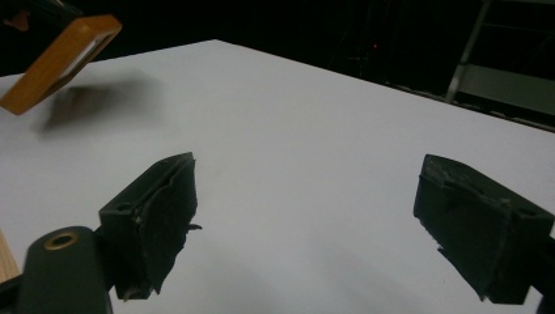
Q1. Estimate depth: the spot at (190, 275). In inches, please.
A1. It's about 7.3 in away.

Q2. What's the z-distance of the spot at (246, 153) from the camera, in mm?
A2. It's 303 mm away.

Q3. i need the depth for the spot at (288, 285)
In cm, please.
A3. Somewhere near 18.1 cm.

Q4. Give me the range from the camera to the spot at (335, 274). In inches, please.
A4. It's about 7.4 in away.

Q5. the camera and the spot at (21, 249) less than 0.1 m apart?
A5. No

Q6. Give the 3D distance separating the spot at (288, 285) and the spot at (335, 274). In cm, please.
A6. 3.3 cm

